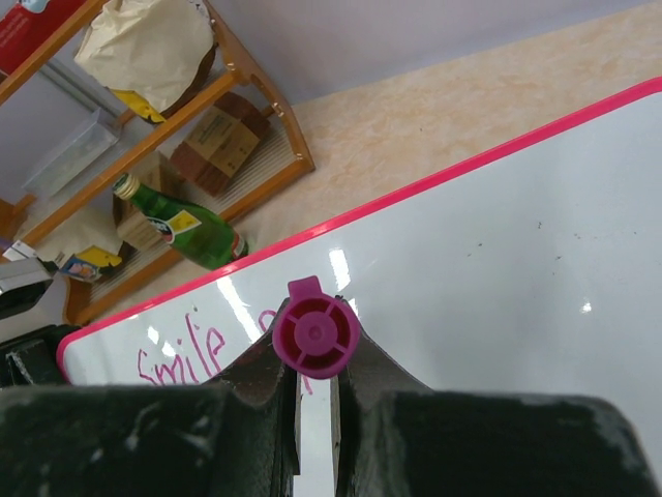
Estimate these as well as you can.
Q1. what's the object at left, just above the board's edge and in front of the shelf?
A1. It's a green bottle with a yellowish cap and a label.

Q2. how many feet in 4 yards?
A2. There are 12 feet in 4 yards.

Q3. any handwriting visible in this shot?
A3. Yes, there's some pink handwriting toward the lower left.

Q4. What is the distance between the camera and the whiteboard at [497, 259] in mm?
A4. As far as I can tell, the whiteboard at [497, 259] is 192 mm from the camera.

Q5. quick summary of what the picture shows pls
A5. A dark gripper holds a magenta, round-ended object over a pink-edged whiteboard with writing on it, with a wooden shelf of bags, boxes and a bottle behind.

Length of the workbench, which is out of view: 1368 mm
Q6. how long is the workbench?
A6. 1368 mm

